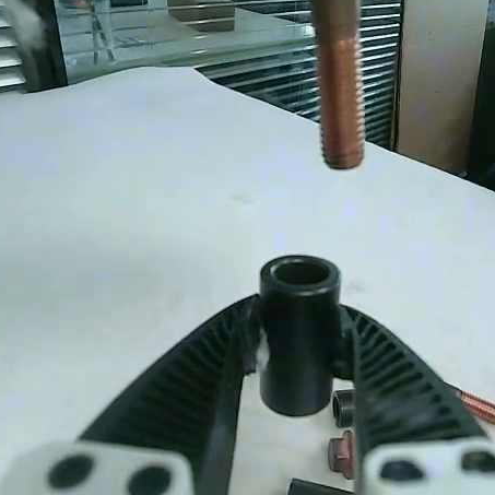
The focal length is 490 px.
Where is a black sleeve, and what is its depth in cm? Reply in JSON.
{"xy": [301, 332], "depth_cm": 12.1}
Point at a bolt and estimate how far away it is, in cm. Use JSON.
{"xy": [484, 411], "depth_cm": 25.0}
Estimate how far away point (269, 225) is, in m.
0.387
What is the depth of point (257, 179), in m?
0.455
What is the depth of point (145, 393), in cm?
9.4
